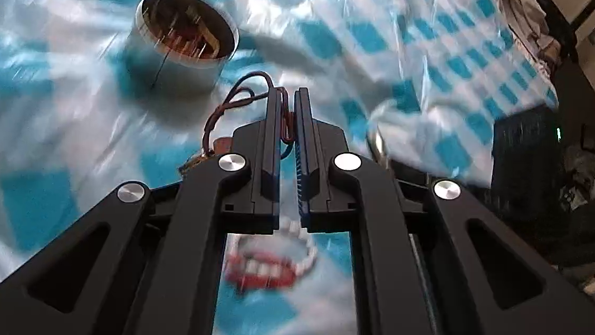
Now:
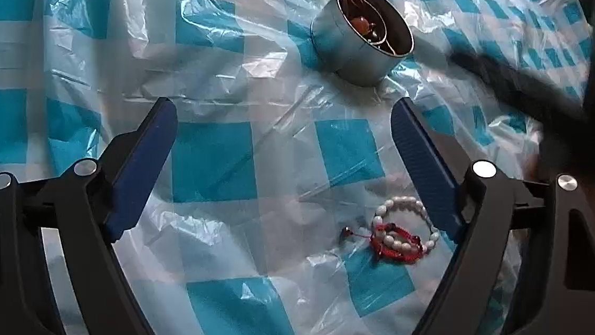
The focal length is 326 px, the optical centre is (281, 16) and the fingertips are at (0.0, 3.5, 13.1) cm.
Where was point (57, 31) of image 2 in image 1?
out of view
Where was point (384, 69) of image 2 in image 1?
[209, 80]
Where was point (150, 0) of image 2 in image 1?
out of view
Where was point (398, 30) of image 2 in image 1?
[222, 34]
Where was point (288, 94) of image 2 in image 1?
[105, 129]
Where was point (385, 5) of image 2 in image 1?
[205, 9]
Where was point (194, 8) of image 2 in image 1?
[6, 55]
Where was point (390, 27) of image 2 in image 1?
[215, 31]
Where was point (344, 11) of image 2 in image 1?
[149, 25]
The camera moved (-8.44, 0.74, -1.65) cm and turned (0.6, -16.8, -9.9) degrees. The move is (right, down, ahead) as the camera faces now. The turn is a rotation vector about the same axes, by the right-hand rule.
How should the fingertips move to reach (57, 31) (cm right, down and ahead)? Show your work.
Same point in image 1: out of view, so can't triangulate
Depth by eye ≈ 18.3 cm
Right of the camera ≈ -15.3 cm
Down from the camera ≈ 1.1 cm
Offset = (right, down, depth) - fingertips = (-15.3, 1.1, 18.3) - (0.0, 3.5, 13.1) = (-15.3, -2.4, 5.2) cm
Is that point where the fingertips would close? no
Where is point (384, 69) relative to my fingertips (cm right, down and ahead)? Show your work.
Same point in image 1: (209, 80)
Lens distortion: too large to triangulate
Depth by eye ≈ 30.8 cm
Right of the camera ≈ 10.2 cm
Down from the camera ≈ 5.3 cm
Offset = (right, down, depth) - fingertips = (10.2, 5.3, 30.8) - (0.0, 3.5, 13.1) = (10.2, 1.8, 17.7) cm
Is that point where the fingertips would close? no
